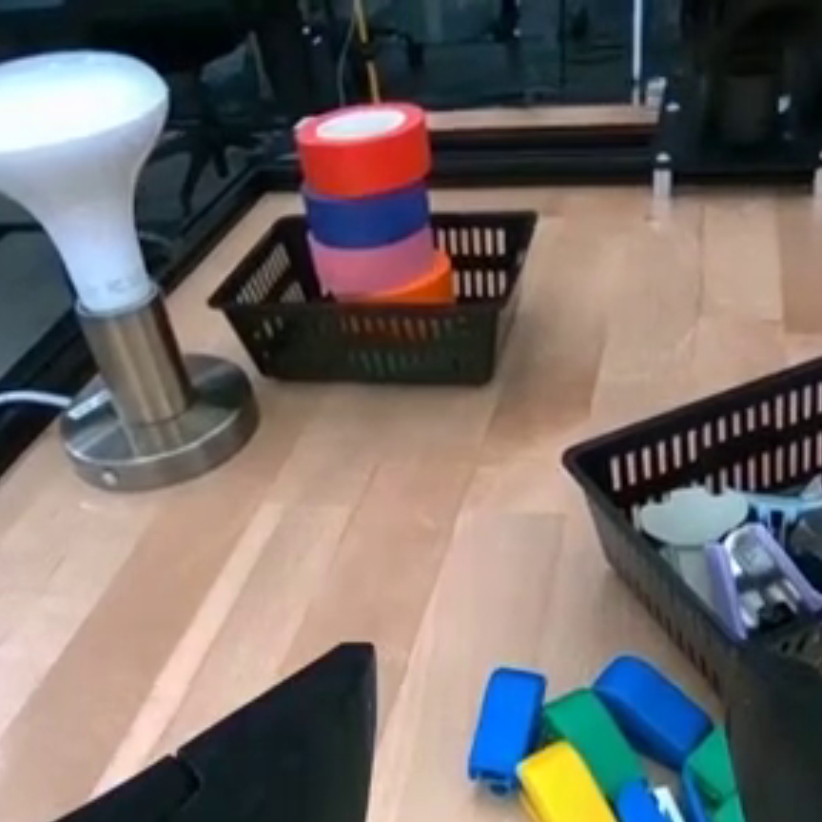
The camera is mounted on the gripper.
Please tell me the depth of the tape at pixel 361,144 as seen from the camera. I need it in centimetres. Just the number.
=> 42
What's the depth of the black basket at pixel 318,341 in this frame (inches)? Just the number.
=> 19
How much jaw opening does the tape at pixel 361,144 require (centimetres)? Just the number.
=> 6
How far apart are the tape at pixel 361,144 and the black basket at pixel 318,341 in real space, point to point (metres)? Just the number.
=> 0.10
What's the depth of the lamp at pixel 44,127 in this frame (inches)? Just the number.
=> 14
